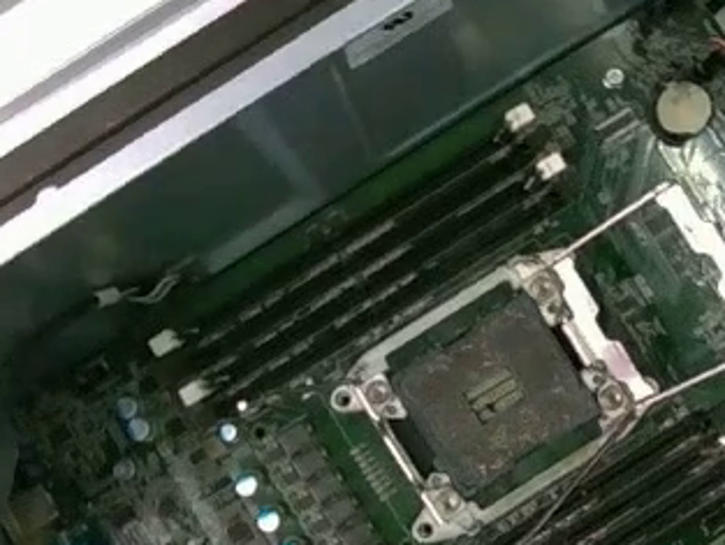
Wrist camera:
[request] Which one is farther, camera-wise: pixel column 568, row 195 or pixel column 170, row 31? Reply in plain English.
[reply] Pixel column 170, row 31, it's more distant.
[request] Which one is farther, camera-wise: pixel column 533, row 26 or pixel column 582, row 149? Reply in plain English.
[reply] Pixel column 582, row 149, it's more distant.
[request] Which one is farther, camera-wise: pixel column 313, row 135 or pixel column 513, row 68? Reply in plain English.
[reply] Pixel column 513, row 68, it's more distant.
